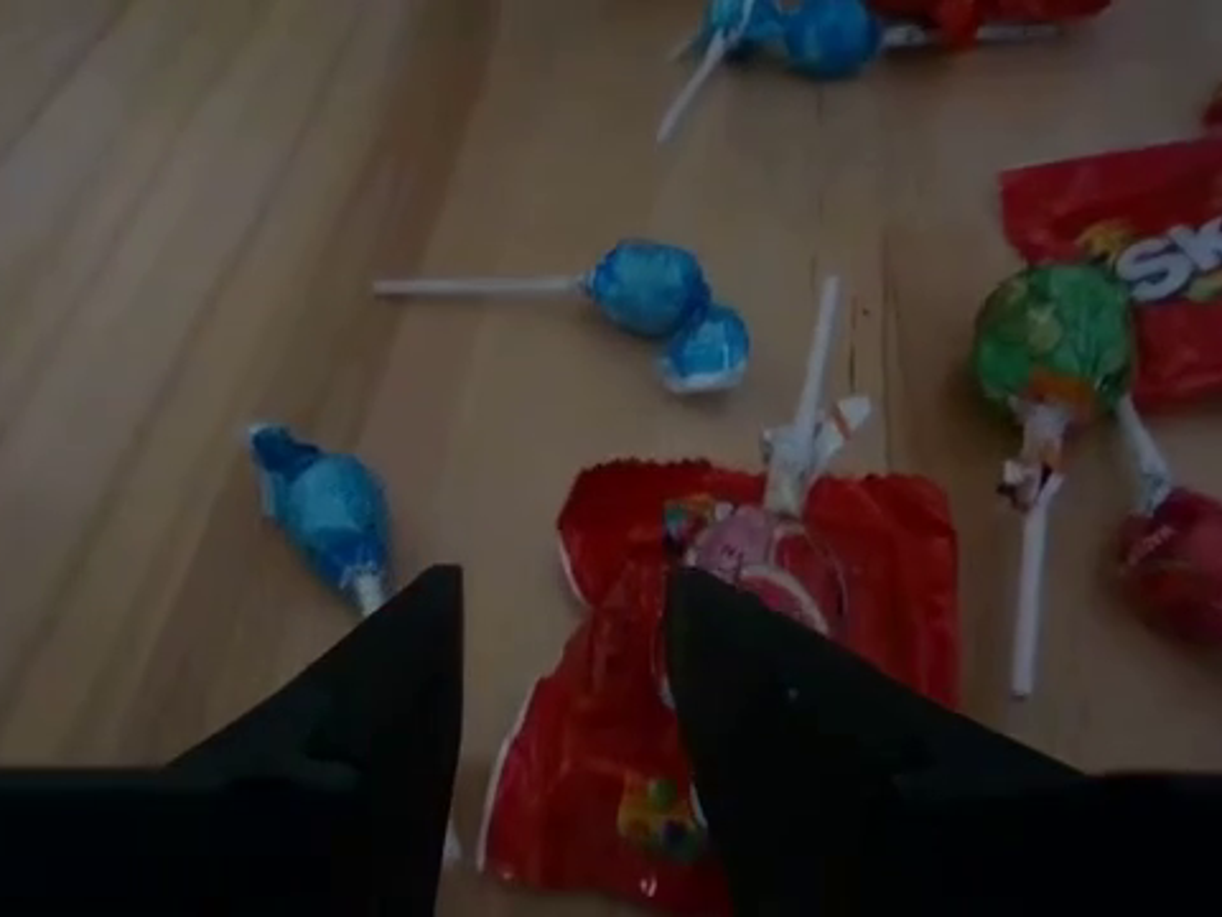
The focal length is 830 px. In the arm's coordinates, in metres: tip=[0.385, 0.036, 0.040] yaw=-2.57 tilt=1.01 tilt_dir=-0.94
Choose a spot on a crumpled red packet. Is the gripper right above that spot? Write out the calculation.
Crumpled red packet: pixel (602, 701)
Going straight down, the gripper lands at: (581, 687)
Gap right in the image ~ 0.003 m
Gap up in the image ~ -0.003 m
Image right, in the arm's axes = (cos(yaw), sin(yaw)) = (cos(-2.57), sin(-2.57)) = (-0.841, -0.541)
Image up, in the arm's axes = (-sin(yaw), cos(yaw)) = (0.541, -0.841)
Move = gap right * image right + gap up * image up = 0.003 * (-0.841, -0.541) + (-0.003) * (0.541, -0.841) = (-0.004, 0.001) m
New position = tip + move = (0.385, 0.036) + (-0.004, 0.001) = (0.381, 0.037) m
Distance to move = sqrt((-0.004)**2 + 0.001**2) = 0.004 m
Lined up (within 0.02 m)? 0.004 < 0.02, so yes
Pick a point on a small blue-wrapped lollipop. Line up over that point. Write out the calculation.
Small blue-wrapped lollipop: pixel (319, 505)
Going straight down, the gripper lands at: (581, 687)
Gap right in the image ~ -0.045 m
Gap up in the image ~ 0.035 m
Image right, in the arm's axes = (cos(yaw), sin(yaw)) = (cos(-2.57), sin(-2.57)) = (-0.841, -0.541)
Image up, in the arm's axes = (-sin(yaw), cos(yaw)) = (0.541, -0.841)
Move = gap right * image right + gap up * image up = -0.045 * (-0.841, -0.541) + 0.035 * (0.541, -0.841) = (0.057, -0.005) m
New position = tip + move = (0.385, 0.036) + (0.057, -0.005) = (0.442, 0.031) m
Distance to move = sqrt(0.057**2 + (-0.005)**2) = 0.057 m
Lined up before the move (within 0.02 m)? 0.057 >= 0.02, so no
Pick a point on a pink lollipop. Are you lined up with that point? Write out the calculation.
Pink lollipop: pixel (762, 551)
Going straight down, the gripper lands at: (581, 687)
Gap right in the image ~ 0.029 m
Gap up in the image ~ 0.016 m
Image right, in the arm's axes = (cos(yaw), sin(yaw)) = (cos(-2.57), sin(-2.57)) = (-0.841, -0.541)
Image up, in the arm's axes = (-sin(yaw), cos(yaw)) = (0.541, -0.841)
Move = gap right * image right + gap up * image up = 0.029 * (-0.841, -0.541) + 0.016 * (0.541, -0.841) = (-0.016, -0.029) m
New position = tip + move = (0.385, 0.036) + (-0.016, -0.029) = (0.369, 0.007) m
Distance to move = sqrt((-0.016)**2 + (-0.029)**2) = 0.033 m
Lined up (within 0.02 m)? 0.033 >= 0.02, so no
